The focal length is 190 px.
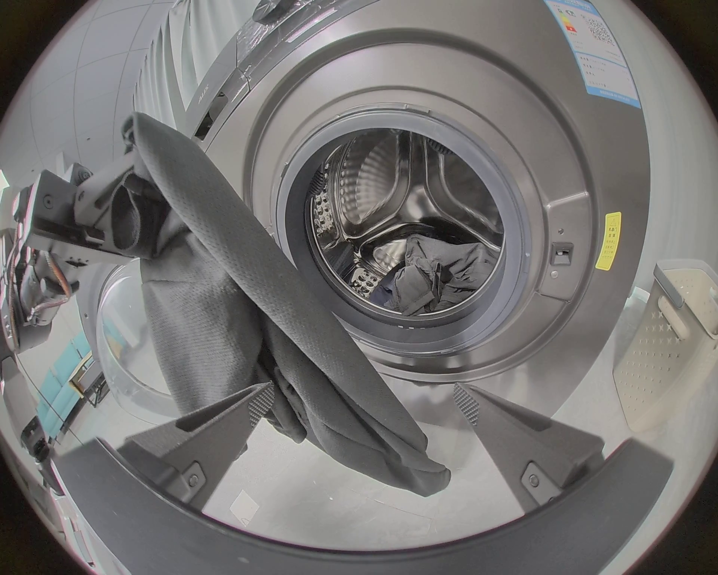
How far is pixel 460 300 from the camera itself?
0.32 meters

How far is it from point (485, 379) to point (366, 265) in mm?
446

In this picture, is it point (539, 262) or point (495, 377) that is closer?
point (539, 262)

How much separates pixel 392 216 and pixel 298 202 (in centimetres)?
28.4

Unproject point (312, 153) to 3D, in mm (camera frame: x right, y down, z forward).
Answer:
(-50, -140, 178)

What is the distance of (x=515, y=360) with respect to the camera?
8.04 inches

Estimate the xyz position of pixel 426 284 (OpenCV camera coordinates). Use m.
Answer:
(0.121, -0.003, 0.343)

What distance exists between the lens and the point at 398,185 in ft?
1.37

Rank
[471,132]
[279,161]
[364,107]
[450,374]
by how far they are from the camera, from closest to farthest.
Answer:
1. [471,132]
2. [364,107]
3. [279,161]
4. [450,374]

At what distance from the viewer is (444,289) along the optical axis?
0.36m

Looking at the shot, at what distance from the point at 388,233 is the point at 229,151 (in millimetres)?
410

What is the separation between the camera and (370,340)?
12.74 inches

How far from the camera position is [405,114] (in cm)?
12.4

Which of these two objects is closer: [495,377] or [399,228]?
[495,377]

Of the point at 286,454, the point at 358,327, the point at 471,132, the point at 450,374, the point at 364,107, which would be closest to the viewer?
the point at 471,132

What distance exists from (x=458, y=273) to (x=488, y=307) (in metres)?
0.17

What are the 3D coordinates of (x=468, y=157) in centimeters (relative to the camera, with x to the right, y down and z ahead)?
(8.6, -10.2, 12.5)

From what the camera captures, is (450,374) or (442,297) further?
(442,297)

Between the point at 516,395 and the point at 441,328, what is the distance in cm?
17.7

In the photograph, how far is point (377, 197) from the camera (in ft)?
1.55

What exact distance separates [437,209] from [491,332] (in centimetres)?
30.8

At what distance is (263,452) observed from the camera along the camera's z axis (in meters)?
0.45

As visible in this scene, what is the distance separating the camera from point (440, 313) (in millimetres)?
313
